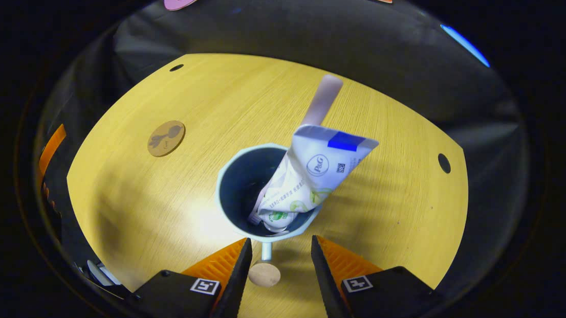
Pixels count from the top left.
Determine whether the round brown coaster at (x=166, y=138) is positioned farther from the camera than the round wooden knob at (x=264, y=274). yes
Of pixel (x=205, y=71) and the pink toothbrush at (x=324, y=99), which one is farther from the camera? pixel (x=205, y=71)
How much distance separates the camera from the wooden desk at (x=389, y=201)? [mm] 196 millimeters
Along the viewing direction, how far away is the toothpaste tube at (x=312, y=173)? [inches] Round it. 3 inches
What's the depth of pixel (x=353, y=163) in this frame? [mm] 72 millimeters
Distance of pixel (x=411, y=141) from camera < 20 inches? yes
